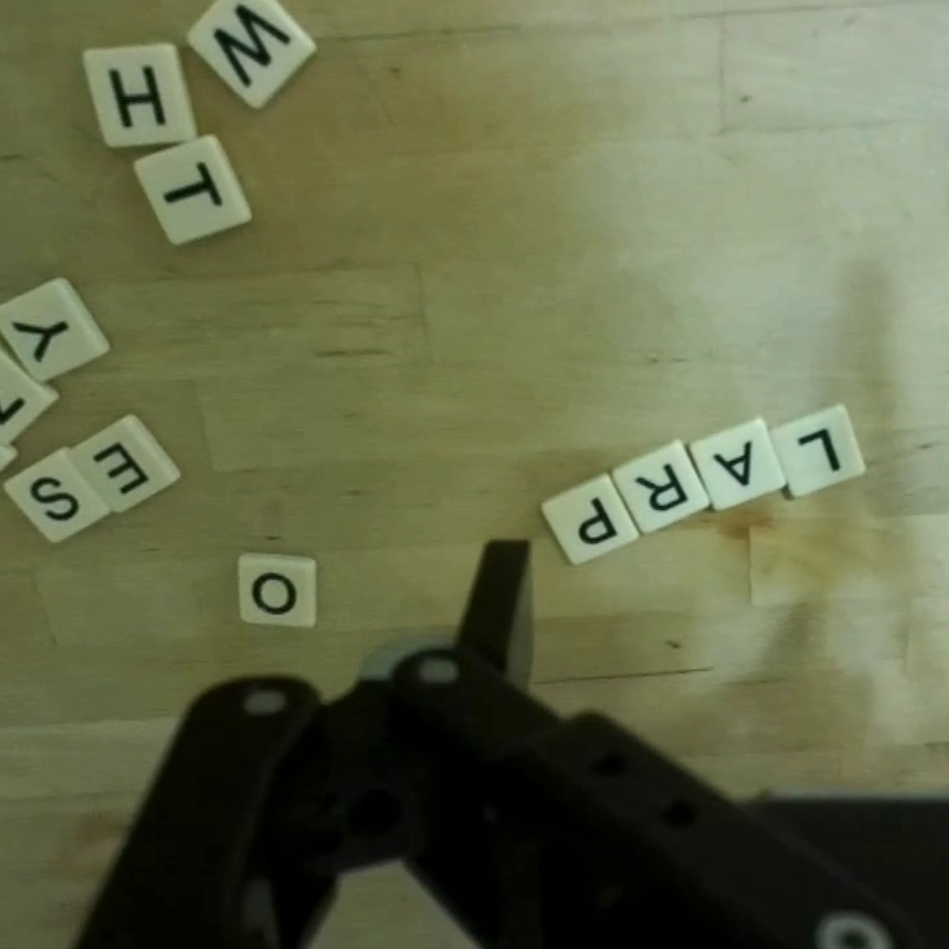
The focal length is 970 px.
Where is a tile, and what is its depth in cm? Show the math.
Position in the image: (185, 175)
Edges: (154, 208), (233, 172)
Size in pixels = √((233 - 154)² + (208 - 172)²) = 87 px
Real size ≈ 1.9 cm
Distance = focal length × real size / size in pixels = 970 × 1.9 / 87 = 21.2 cm
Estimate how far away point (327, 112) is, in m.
0.205
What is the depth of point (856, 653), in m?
0.256
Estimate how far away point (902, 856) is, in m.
0.088
